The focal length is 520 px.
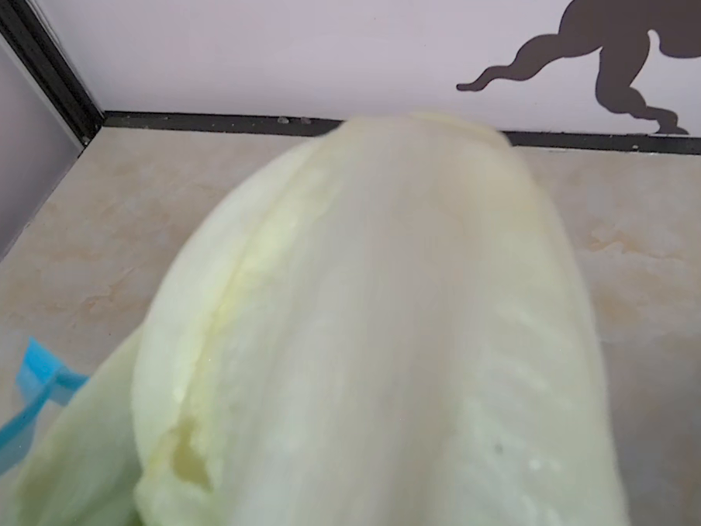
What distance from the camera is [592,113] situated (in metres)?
0.46

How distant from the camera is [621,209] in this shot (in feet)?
1.31

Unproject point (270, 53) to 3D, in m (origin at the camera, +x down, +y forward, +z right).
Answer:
(-0.198, 0.509, -0.081)

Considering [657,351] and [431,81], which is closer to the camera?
[657,351]

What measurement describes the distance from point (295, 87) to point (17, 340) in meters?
0.34

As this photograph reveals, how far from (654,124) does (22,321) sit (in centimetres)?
57.4

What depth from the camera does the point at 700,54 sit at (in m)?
0.41

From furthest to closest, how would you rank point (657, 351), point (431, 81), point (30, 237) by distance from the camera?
point (30, 237) → point (431, 81) → point (657, 351)

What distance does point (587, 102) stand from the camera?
0.46 metres

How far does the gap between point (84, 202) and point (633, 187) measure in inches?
20.09

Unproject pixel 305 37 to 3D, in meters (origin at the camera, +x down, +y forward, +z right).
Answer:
(-0.202, 0.485, -0.044)

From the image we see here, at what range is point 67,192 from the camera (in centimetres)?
54.4

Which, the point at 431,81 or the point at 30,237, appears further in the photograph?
the point at 30,237

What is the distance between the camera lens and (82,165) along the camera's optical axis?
0.57 meters

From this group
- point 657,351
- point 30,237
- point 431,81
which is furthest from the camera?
point 30,237

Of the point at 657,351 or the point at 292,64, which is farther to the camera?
the point at 292,64

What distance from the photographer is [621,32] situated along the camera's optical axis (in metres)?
0.41

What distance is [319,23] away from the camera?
1.548 feet

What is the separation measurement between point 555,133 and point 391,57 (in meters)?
0.16

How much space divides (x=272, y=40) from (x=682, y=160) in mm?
373

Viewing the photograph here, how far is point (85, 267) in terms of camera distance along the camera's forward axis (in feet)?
1.57

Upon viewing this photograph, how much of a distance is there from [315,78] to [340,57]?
0.123 ft

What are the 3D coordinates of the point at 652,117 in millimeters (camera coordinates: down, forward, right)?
(-119, 448, 259)
